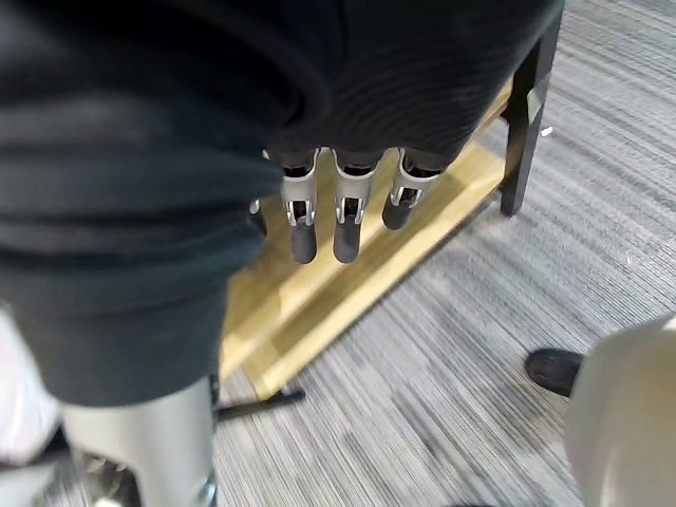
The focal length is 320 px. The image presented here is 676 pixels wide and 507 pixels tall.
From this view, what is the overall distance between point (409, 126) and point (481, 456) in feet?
1.911

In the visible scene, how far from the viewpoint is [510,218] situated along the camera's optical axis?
56.6 cm

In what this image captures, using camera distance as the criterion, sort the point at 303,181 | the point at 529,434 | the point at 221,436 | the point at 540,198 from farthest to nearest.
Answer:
1. the point at 221,436
2. the point at 540,198
3. the point at 529,434
4. the point at 303,181

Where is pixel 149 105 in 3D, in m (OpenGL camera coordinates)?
(-0.022, 0.020, -0.038)

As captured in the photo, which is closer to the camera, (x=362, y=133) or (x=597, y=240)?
(x=362, y=133)

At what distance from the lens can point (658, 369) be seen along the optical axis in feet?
0.696

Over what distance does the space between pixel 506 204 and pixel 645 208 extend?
201mm

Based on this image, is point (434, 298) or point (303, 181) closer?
point (303, 181)

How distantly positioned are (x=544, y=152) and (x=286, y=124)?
665 mm

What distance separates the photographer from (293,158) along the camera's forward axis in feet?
0.379

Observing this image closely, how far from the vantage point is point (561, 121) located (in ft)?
1.851

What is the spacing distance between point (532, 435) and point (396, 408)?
208 millimetres

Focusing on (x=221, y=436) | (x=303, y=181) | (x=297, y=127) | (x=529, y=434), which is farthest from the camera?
(x=221, y=436)

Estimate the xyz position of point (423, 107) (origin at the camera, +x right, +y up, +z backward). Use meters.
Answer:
(0.020, 0.034, -0.067)

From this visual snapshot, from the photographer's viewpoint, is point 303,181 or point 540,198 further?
point 540,198

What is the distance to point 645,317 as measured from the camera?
0.460 meters

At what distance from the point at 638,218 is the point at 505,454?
0.426 metres

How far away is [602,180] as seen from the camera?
52.2 cm

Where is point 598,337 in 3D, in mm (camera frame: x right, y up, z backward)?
(410, -108, -478)

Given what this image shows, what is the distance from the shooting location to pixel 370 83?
2.33 inches

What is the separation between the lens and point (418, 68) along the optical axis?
0.185 feet

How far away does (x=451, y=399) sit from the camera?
20.96 inches

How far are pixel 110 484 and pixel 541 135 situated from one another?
727 millimetres
